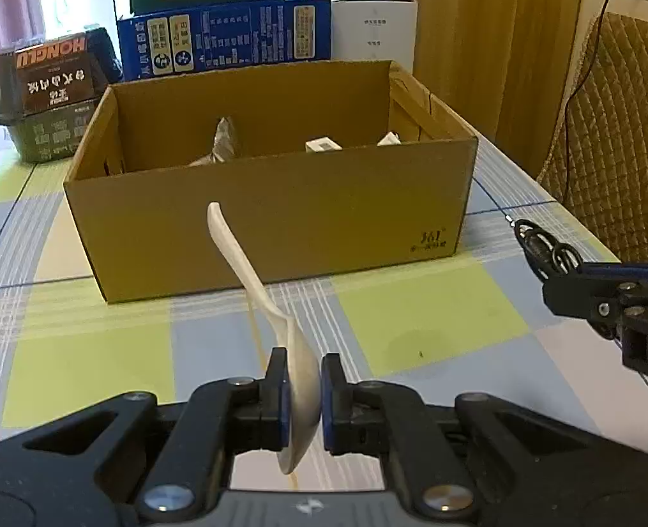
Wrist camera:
distance from camera to point (543,133) = 1.096 m
lens-to-point (424,206) distance = 0.409 m
which farther point (486,423) or point (94,232) = Point (94,232)
real distance point (486,423) to point (289,38) = 0.602 m
nearer the camera, point (587,9) or point (28,200) = Point (28,200)
